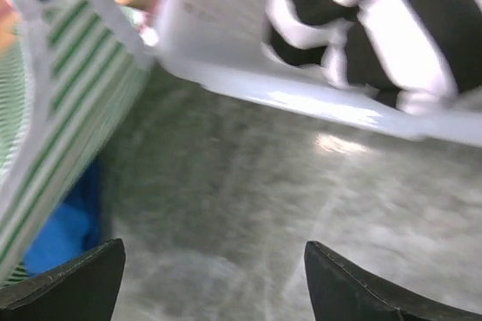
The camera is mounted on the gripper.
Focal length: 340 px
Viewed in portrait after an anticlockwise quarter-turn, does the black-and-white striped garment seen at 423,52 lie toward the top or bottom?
top
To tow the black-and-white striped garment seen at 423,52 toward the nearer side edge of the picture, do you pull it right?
yes
